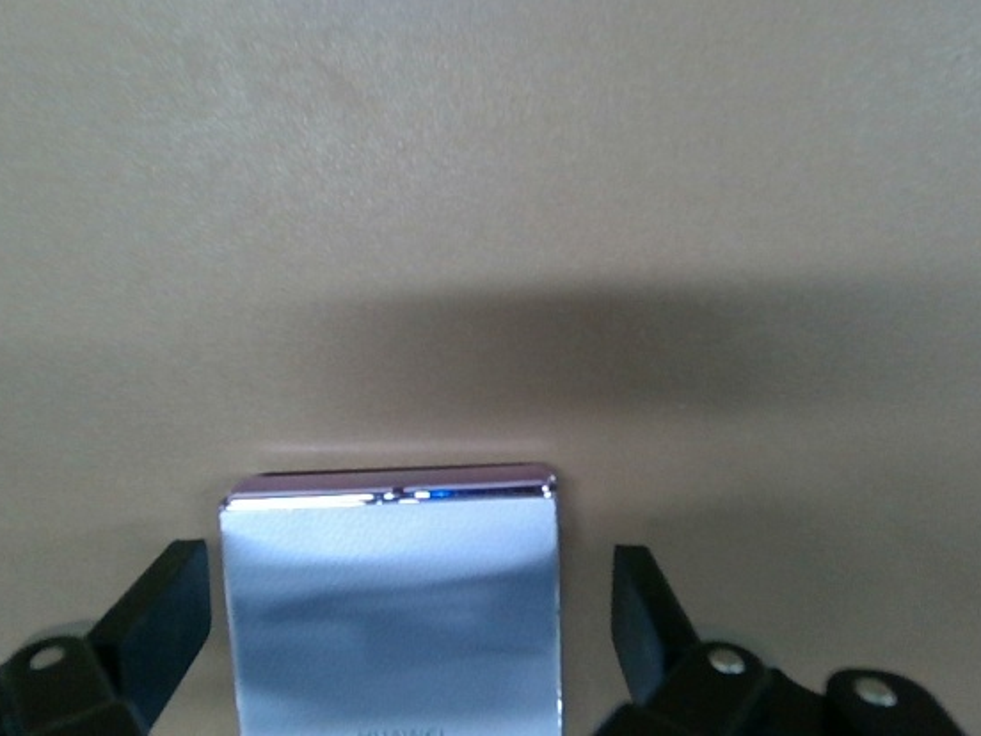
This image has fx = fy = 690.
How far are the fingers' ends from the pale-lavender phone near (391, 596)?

1.2 cm.

